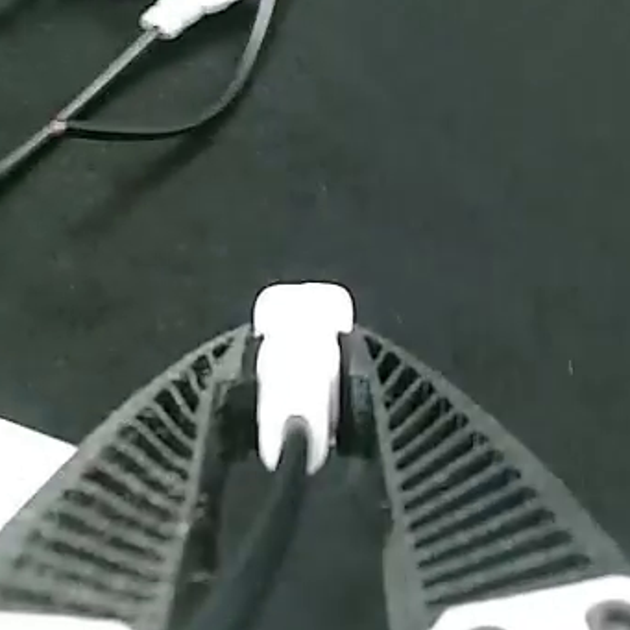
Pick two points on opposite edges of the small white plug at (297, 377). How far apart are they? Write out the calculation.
Actual size ≈ 1.2 cm
Edges: (257, 377), (339, 377)
Apparent size = 339 - 257 = 82 px
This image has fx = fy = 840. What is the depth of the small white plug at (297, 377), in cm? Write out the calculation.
Depth = focal length · actual size / apparent size = 840 · 1.2 / 82 = 12.3 cm
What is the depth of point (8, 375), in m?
0.176
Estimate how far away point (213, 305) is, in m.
0.198
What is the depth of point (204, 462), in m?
0.100
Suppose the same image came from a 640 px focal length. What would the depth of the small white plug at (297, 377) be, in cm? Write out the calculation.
Depth = focal length · actual size / apparent size = 640 · 1.2 / 82 = 9.4 cm
